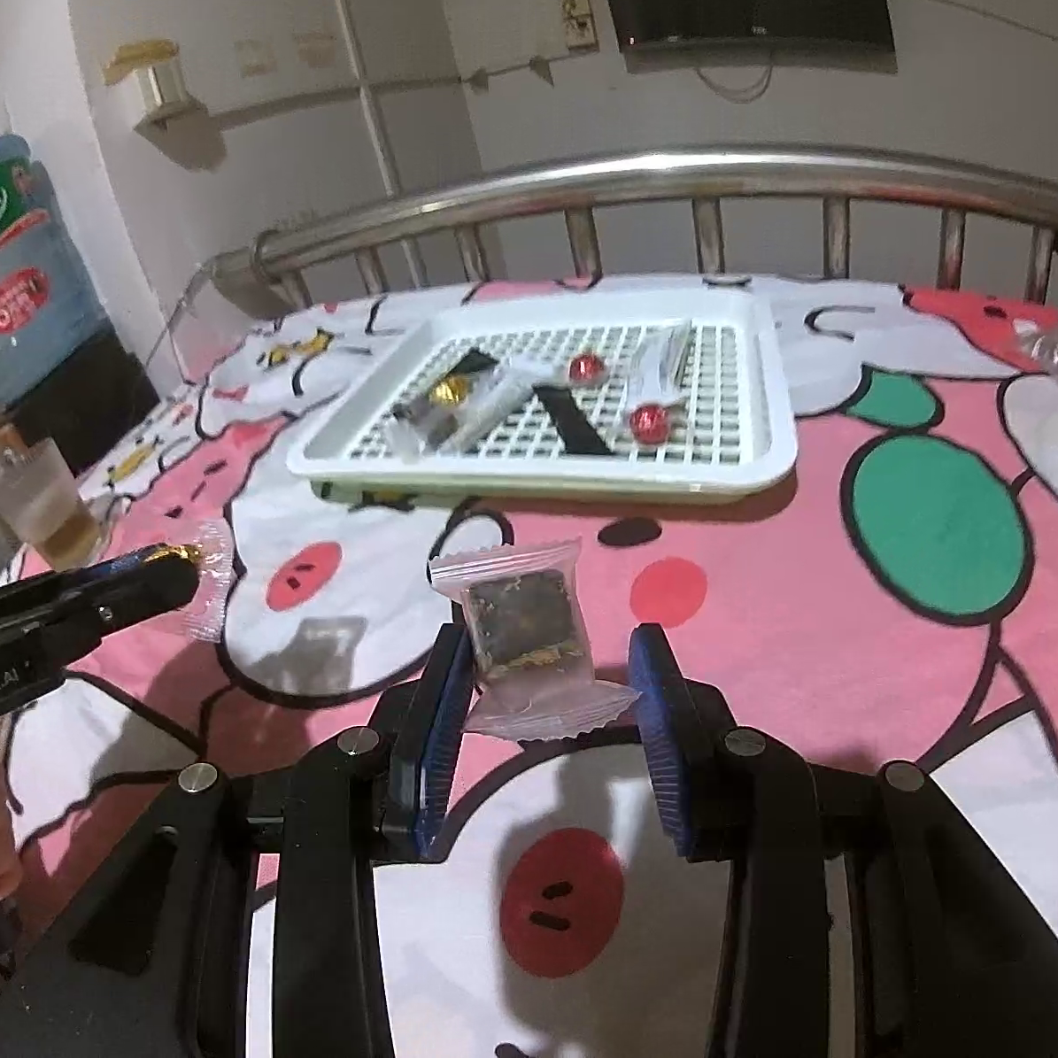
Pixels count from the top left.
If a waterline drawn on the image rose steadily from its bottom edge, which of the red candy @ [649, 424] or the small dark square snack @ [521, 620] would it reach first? the small dark square snack
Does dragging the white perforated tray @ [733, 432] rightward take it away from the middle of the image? yes
